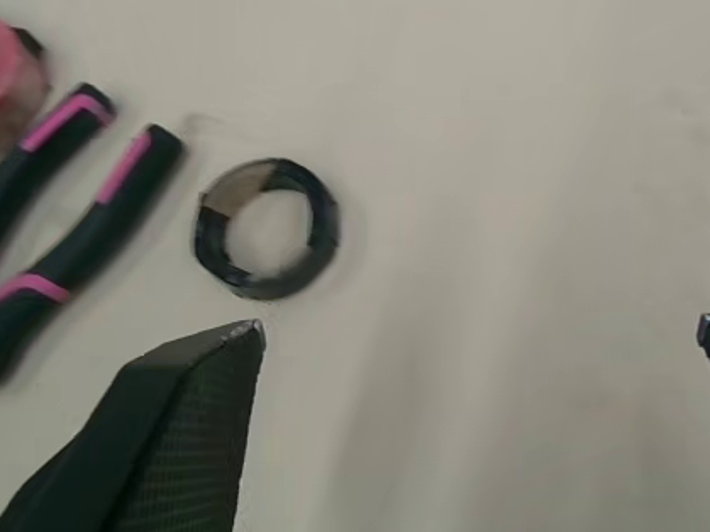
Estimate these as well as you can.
pixel (243, 419) depth (from camera) (cm) = 10
pixel (0, 44) depth (from camera) (cm) = 25
pixel (24, 329) depth (from camera) (cm) = 21
pixel (85, 282) depth (from camera) (cm) = 22
